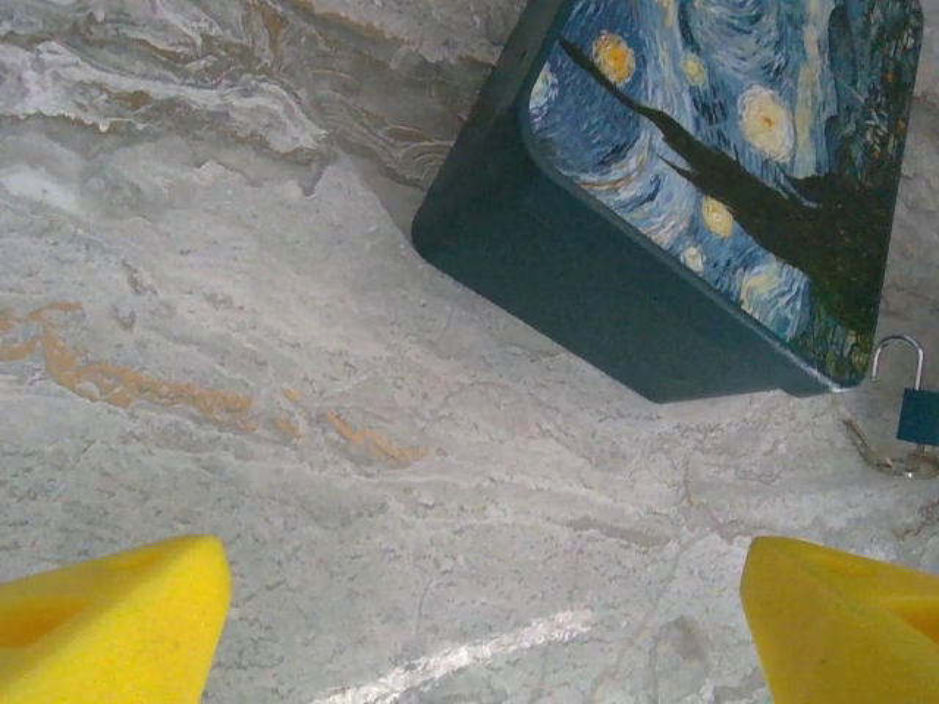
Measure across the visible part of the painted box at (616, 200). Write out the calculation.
Physical size ≈ 14.6 cm
Edge pixels: (426, 200), (894, 200)
Apparent size = 894 - 426 = 468 px
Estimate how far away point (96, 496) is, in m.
0.141
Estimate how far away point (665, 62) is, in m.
0.147
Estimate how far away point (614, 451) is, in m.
0.211
